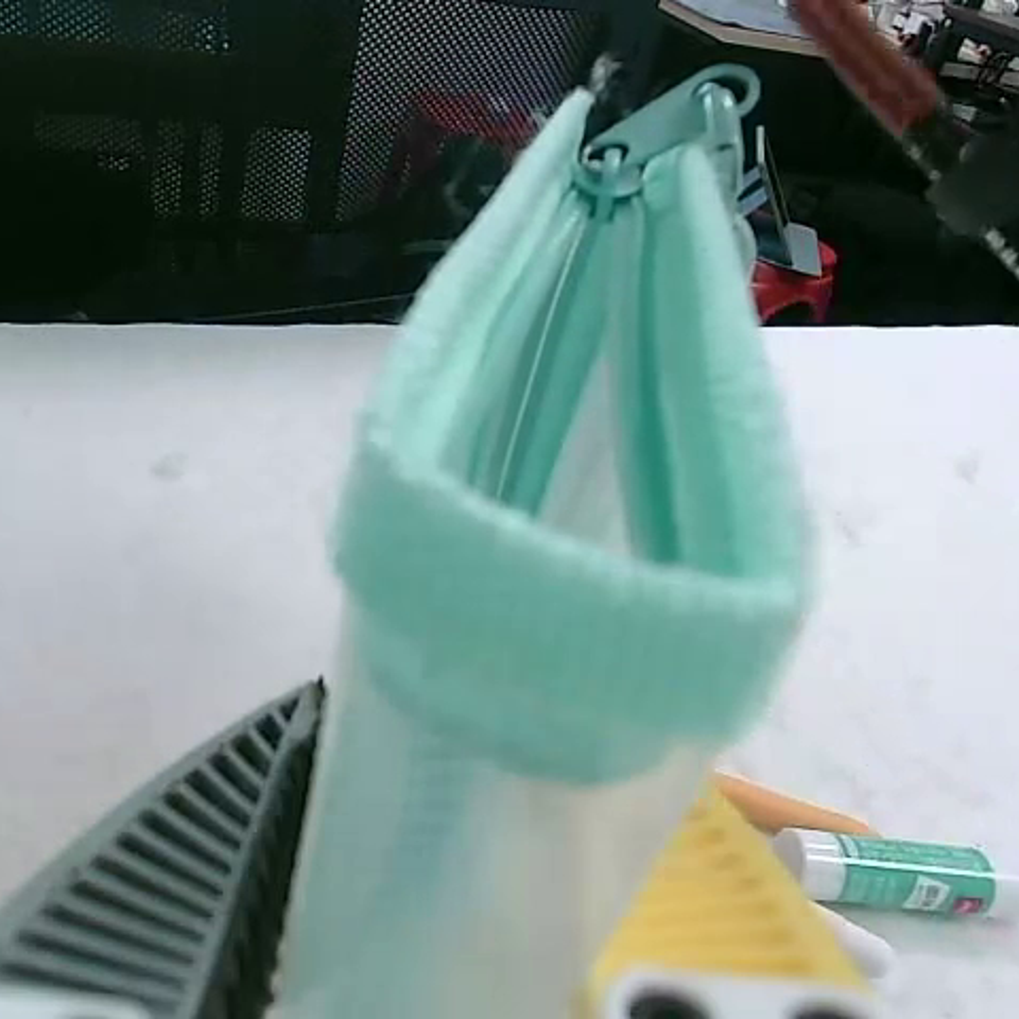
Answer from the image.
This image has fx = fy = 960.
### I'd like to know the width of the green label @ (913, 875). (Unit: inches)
0.8

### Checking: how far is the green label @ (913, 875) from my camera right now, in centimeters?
29.0

